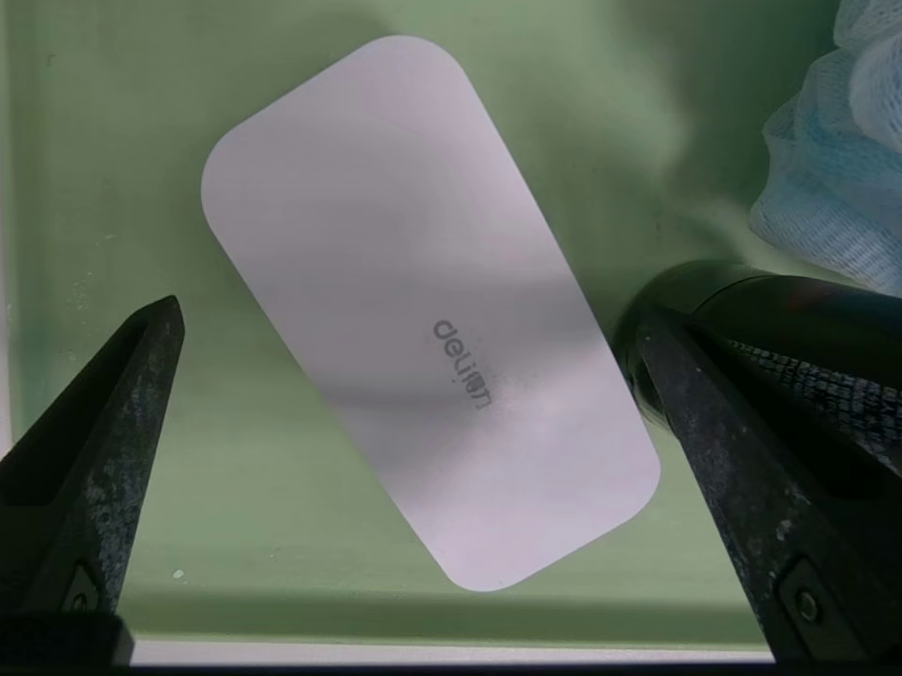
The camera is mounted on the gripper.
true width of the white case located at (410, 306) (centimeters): 6.0
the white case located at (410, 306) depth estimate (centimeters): 13.0
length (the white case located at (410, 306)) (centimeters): 12.7
